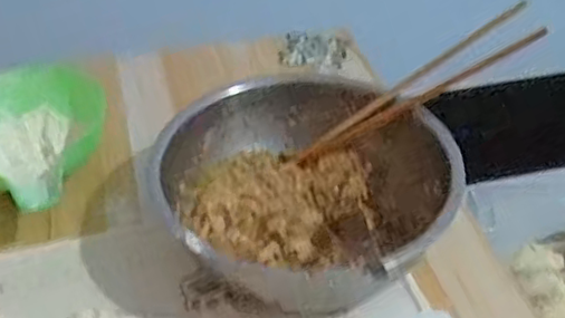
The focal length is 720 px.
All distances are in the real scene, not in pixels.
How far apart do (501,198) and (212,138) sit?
39.70 inches

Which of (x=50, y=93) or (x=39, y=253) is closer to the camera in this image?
(x=39, y=253)

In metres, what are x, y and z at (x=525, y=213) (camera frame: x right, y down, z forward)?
(0.487, 0.110, 1.443)

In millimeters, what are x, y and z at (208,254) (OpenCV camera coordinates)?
(-48, 62, 467)

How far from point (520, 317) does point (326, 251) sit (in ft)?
0.500

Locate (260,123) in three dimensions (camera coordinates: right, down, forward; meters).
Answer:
(-0.019, -0.031, 0.632)

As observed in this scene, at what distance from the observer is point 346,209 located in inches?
23.41

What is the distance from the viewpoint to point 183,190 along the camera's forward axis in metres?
0.585

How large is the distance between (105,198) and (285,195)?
0.162 meters

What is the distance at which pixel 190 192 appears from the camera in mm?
584

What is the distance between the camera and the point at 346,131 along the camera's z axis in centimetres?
61.3

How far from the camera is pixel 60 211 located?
614mm

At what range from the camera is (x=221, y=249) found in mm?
565

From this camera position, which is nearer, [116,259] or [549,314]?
[116,259]

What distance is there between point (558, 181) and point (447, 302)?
930 millimetres

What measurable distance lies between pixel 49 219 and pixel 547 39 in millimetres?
973

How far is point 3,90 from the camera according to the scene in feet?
2.226

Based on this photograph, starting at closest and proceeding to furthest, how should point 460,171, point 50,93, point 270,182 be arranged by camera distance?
point 460,171, point 270,182, point 50,93

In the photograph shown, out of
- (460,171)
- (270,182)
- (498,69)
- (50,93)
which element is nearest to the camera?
(460,171)

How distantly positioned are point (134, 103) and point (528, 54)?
85.7cm

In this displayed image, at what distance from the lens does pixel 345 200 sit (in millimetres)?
600

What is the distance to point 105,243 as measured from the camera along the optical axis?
58.3 cm

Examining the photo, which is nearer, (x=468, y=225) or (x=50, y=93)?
(x=468, y=225)
